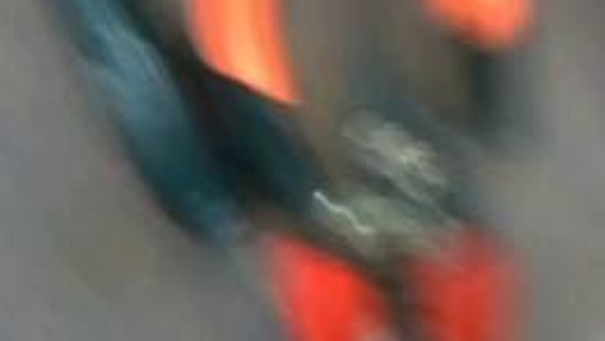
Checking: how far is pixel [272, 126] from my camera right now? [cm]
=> 16.8 centimetres.
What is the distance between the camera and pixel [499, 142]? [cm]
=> 18.3 centimetres.
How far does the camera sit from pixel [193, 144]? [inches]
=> 6.8 inches.
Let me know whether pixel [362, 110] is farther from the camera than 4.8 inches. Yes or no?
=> Yes.
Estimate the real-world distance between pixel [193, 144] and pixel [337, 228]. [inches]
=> 1.5 inches.
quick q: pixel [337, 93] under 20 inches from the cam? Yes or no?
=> Yes.
